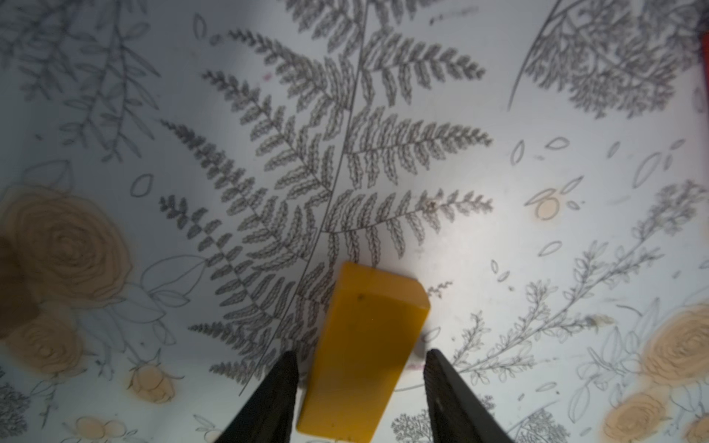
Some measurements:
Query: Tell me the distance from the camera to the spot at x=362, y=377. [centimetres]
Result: 8.7
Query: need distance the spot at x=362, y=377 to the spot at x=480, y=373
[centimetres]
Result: 5.4
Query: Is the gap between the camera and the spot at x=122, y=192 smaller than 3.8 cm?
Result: No
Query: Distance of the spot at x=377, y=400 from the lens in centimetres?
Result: 9.1
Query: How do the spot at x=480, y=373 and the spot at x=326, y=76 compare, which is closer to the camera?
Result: spot at x=326, y=76
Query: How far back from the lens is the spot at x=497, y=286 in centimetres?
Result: 9.2
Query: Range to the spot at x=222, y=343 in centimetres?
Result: 9.5
